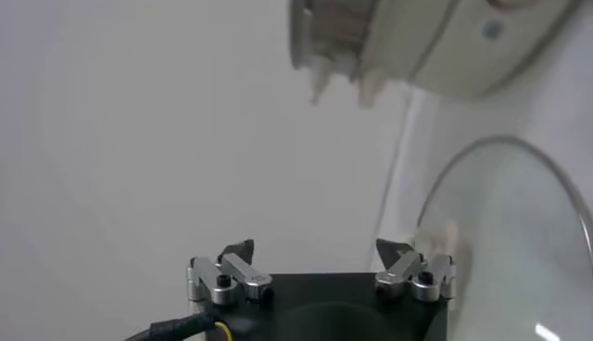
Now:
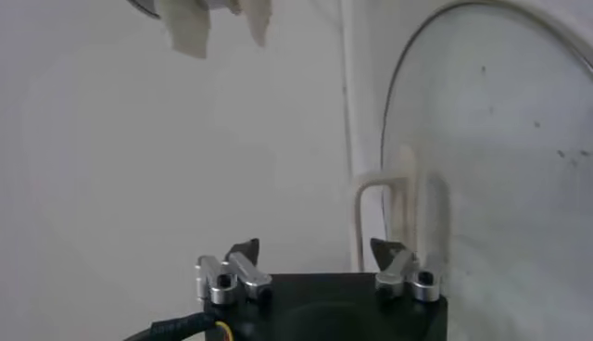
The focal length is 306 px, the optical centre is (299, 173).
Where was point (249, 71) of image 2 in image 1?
[323, 111]
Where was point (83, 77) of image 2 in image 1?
[192, 74]
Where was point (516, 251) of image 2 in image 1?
[513, 310]
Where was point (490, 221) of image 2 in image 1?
[500, 287]
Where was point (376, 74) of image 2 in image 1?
[433, 153]
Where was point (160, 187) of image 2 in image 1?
[217, 180]
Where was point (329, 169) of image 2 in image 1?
[362, 211]
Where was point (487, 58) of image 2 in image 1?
[527, 182]
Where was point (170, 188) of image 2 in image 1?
[225, 183]
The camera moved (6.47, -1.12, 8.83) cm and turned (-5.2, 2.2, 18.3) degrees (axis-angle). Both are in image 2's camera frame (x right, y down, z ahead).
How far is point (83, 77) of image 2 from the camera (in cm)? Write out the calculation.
Same point in image 1: (192, 74)
Lens distortion: small
Corrected for the turn = (192, 74) rotated by (5.2, -2.2, -18.3) degrees = (144, 84)
Parallax in x = 144 - 83 = 61 px
Pixels from centre = 144 - 299 = -155 px
Depth = (focal length · move right - pixels from centre · move ahead) / parallax = (306 · 6.47 - (-155) · 8.83) / 61 = (1979.82 - (-1368.65)) / 61 = 3348.47 / 61 = 54.9 cm
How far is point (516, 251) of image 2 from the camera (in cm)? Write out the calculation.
Same point in image 1: (513, 310)
Lens distortion: small
Corrected for the turn = (513, 310) rotated by (5.2, -2.2, -18.3) degrees = (517, 208)
Parallax in y = 208 - 251 = -43 px
Pixels from centre = 208 - 173 = 35 px
Depth = (focal length · move down - pixels from centre · move ahead) / parallax = (306 · (-1.12) - 35 · 8.83) / (-43) = (-342.72 - 309.05) / (-43) = -651.77 / (-43) = 15.2 cm
